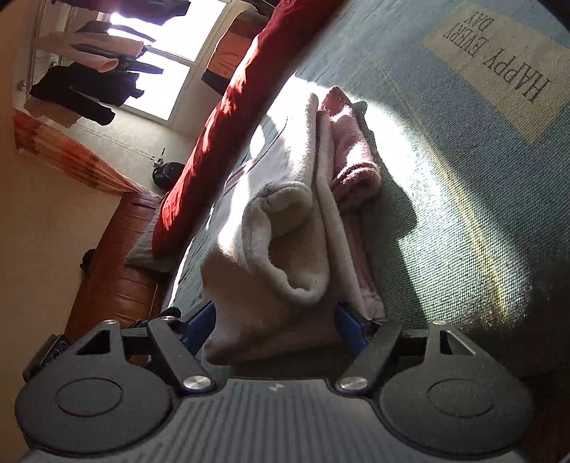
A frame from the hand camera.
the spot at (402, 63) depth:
184 millimeters
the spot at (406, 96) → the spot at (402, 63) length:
53 millimeters
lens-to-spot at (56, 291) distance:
1236 millimeters
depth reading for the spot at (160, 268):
1508 millimeters
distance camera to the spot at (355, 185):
172 millimeters
